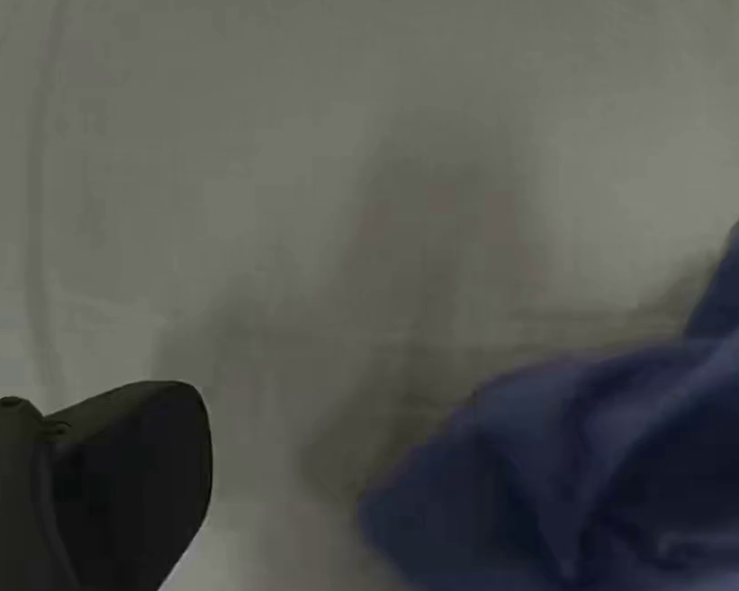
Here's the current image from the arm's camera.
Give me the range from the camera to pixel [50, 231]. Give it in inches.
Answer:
About 6.2 in from the camera.
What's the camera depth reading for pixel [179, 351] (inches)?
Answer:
Roughly 5.5 in from the viewpoint.
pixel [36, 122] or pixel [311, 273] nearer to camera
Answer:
Pixel [311, 273] is closest.
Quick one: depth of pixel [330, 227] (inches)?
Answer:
Roughly 5.7 in from the viewpoint.
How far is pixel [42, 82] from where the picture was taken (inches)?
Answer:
About 7.0 in.
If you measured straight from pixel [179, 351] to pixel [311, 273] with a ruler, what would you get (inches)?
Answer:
Somewhere around 1.7 in.
